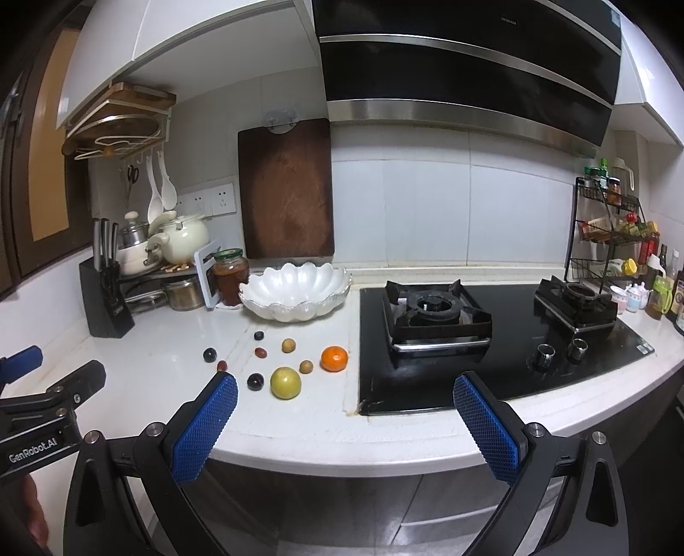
Measure how far the stove at [421, 335] and the yellow-green fruit at [286, 383] are from each other. (in centimeters) Roughly is fine. Say it as you would aloud. -> Twenty-five centimetres.
Out of the white scalloped bowl and the yellow-green fruit at [286, 383], which one is the farther away? -> The white scalloped bowl.
Tell me the width of the yellow-green fruit at [286, 383] in the real world. (in centimeters) Roughly is fine. Say it as you would aloud. -> Five centimetres.
Compute the depth of the stove at [421, 335] in camera coordinates. (in centimeters) Roughly is fine. Say it as you would aloud. -> Forty-six centimetres.
